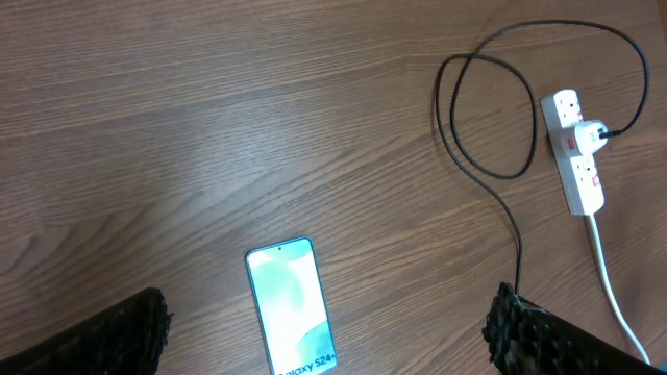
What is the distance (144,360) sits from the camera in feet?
0.278

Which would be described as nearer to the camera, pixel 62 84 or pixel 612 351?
pixel 612 351

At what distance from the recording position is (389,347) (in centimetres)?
43.1

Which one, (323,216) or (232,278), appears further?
(323,216)

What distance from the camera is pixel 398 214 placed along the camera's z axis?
17.53 inches

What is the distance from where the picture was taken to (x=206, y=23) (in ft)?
1.209

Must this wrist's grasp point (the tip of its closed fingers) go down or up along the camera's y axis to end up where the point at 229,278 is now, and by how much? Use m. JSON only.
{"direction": "down", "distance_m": 0.064}

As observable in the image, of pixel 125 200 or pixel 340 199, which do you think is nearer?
pixel 125 200

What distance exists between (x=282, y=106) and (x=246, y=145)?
63 mm

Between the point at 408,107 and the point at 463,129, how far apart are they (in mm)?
97

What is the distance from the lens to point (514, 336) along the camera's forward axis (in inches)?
3.43

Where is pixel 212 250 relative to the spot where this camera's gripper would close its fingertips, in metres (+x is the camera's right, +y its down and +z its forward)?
(-0.129, 0.033, 0.264)

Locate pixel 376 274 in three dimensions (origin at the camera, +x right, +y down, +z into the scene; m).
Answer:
(0.053, 0.109, 0.429)

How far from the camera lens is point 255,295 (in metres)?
0.367

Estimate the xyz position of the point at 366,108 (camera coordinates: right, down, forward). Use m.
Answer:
(0.041, -0.102, 0.436)

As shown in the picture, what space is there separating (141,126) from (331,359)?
330mm

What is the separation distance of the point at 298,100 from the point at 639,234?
27.18 inches

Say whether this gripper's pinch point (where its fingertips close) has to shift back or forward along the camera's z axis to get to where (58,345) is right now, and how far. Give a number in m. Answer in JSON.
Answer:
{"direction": "back", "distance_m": 0.033}

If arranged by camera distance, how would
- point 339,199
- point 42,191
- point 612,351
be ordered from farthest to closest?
point 339,199
point 42,191
point 612,351

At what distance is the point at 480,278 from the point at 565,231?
0.196 m

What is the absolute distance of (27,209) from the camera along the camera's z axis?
0.995ft

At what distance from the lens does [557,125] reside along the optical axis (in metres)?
0.538

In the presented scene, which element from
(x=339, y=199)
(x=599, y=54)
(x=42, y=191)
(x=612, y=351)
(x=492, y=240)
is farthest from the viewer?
(x=599, y=54)

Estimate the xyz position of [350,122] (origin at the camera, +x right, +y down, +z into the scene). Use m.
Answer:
(0.020, -0.083, 0.427)

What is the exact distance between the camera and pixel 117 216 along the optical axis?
1.078 ft

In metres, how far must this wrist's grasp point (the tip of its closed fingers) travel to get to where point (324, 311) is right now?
0.318

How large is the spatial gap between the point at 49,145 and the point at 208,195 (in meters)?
0.148
